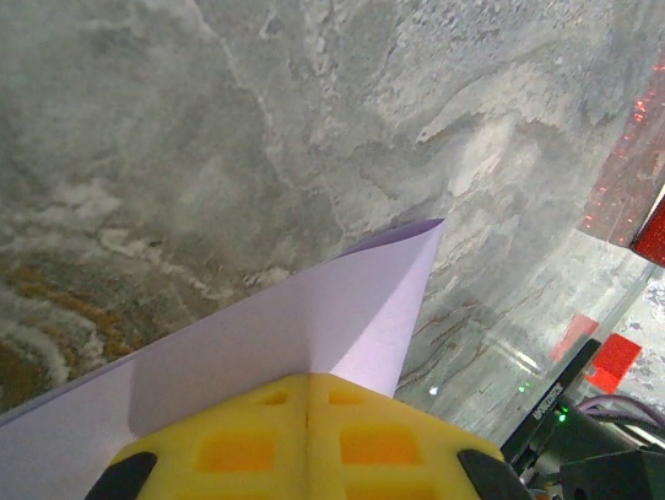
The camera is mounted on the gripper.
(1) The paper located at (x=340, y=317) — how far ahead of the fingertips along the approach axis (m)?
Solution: 0.005 meters
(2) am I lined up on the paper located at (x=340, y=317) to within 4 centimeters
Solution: yes
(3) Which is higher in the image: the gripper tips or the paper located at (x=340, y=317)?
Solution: the paper located at (x=340, y=317)
